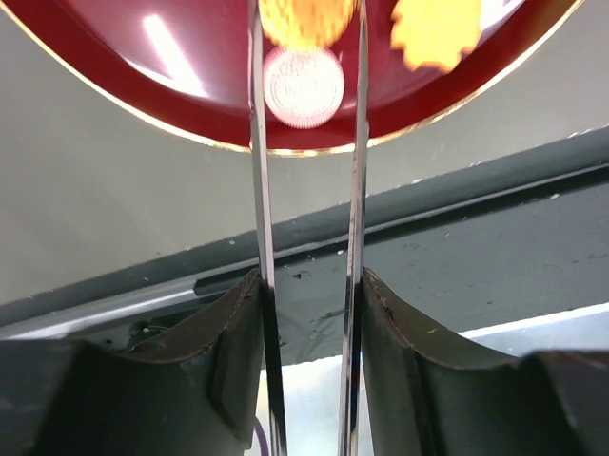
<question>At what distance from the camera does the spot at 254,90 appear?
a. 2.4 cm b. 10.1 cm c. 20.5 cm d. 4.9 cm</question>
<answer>c</answer>
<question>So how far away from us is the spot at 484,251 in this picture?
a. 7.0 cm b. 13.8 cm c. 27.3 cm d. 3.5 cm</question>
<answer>c</answer>
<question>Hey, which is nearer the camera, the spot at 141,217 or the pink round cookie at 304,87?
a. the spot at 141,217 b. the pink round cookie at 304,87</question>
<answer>b</answer>
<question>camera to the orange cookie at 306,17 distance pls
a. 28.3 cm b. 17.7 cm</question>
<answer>b</answer>
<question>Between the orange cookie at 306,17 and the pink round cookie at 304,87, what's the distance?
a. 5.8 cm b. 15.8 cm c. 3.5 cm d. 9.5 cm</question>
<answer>c</answer>
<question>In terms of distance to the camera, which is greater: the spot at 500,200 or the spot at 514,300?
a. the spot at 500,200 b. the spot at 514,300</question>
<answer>b</answer>
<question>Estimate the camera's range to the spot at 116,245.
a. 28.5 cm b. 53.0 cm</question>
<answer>a</answer>
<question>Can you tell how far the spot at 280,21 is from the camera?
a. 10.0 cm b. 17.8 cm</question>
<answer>b</answer>
